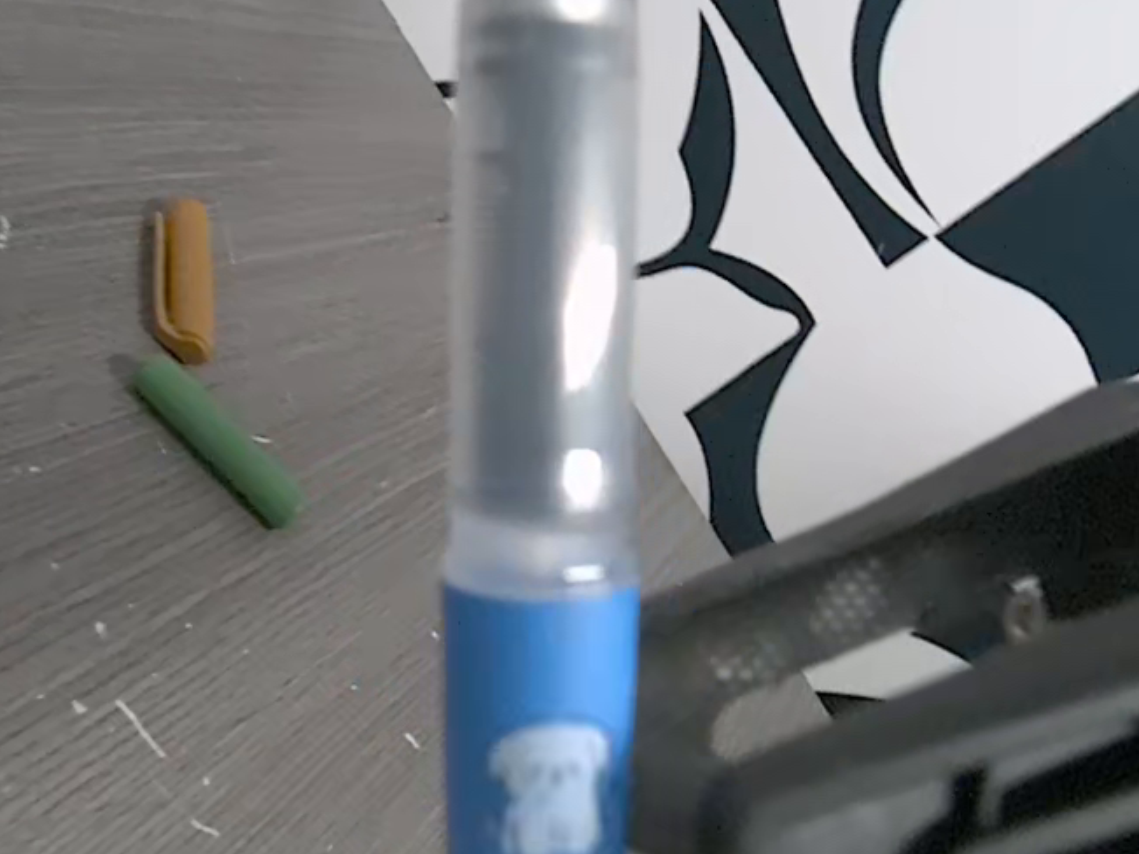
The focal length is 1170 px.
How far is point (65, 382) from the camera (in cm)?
31.5
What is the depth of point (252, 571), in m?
0.336
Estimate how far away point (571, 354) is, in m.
0.060
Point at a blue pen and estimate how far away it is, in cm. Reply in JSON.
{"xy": [536, 154], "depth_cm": 5.8}
